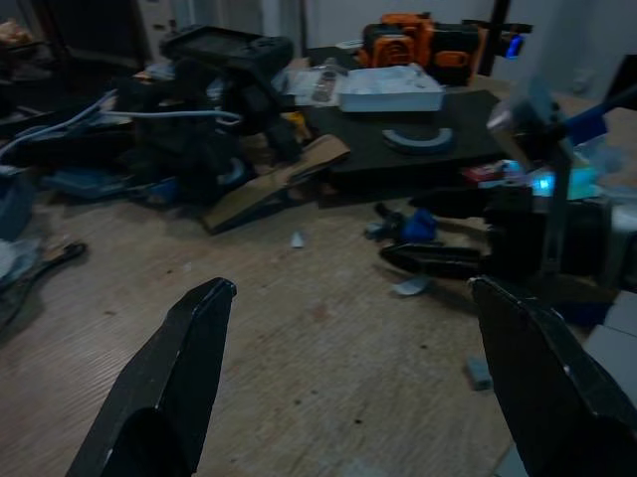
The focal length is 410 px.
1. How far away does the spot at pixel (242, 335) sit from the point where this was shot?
0.288 metres.
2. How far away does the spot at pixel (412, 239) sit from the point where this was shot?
0.360 metres.
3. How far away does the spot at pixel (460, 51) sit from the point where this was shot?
0.684 metres.
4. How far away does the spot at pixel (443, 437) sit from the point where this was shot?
0.233 metres.
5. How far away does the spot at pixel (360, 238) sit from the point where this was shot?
0.376 metres.
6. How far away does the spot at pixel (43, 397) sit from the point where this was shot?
0.251 metres.
